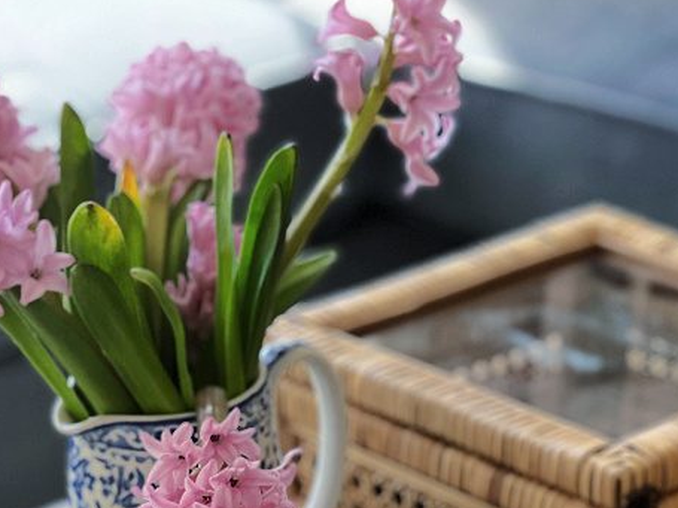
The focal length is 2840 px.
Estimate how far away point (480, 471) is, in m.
1.276
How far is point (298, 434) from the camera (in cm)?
137.2
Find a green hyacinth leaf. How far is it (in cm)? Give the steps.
Pixel: (227, 274)
Endpoints: (221, 137), (230, 394)
Apparent span = √((230 - 221)² + (394 - 137)²) = 257 px
Physical span ≈ 10.2 cm
Depth = focal length × physical span / apparent span = 2840 × 10.2 / 257 = 112.7 cm
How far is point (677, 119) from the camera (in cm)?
181.4
